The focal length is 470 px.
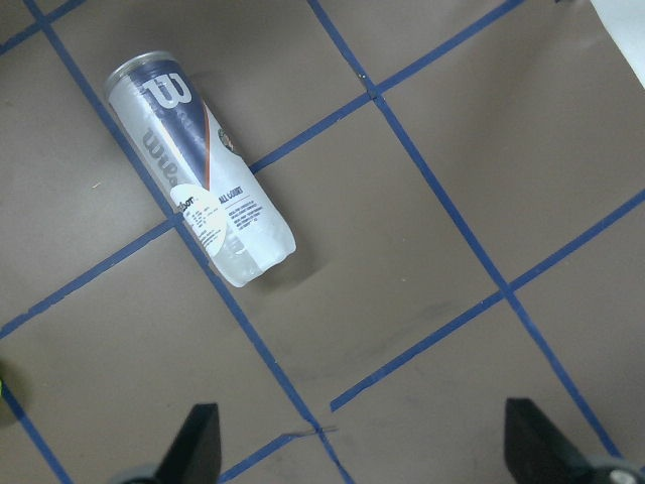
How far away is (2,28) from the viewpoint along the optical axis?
1.532 ft

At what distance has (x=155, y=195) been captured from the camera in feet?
1.539

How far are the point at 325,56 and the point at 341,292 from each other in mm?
239

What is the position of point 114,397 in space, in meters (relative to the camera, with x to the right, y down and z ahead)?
(-0.209, 0.154, 0.467)

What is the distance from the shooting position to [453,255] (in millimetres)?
474

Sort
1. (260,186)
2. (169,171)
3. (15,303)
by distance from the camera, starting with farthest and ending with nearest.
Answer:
(15,303) → (260,186) → (169,171)

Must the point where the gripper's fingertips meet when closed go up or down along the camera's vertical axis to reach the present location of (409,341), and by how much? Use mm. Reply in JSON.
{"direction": "down", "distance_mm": 41}

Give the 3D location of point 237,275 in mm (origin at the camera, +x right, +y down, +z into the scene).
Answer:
(-75, 28, 409)

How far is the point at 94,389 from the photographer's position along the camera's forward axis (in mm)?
466

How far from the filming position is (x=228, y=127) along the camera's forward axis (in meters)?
0.471

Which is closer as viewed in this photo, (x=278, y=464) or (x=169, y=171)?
(x=169, y=171)

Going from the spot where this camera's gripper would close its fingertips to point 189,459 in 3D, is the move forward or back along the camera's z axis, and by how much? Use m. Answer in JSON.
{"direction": "back", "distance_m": 0.046}

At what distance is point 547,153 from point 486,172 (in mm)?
66

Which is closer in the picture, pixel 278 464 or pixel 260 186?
pixel 260 186

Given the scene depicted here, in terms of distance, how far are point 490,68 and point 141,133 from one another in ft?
1.131

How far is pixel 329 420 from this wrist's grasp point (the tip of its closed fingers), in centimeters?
33.3

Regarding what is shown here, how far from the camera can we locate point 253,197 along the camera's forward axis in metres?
0.407

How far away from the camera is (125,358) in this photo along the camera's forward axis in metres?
0.467

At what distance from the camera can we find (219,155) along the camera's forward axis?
0.403 meters

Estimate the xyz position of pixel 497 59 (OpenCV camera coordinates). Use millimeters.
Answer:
(177, -187, 476)

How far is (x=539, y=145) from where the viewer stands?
47.6cm

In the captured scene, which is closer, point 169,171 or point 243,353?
point 169,171

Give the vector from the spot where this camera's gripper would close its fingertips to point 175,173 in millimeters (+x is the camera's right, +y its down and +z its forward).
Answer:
(-138, -117, 239)

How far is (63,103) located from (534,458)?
507 mm

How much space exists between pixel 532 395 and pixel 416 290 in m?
0.159

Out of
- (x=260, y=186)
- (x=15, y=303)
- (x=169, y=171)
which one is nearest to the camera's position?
(x=169, y=171)

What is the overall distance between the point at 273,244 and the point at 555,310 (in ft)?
0.971
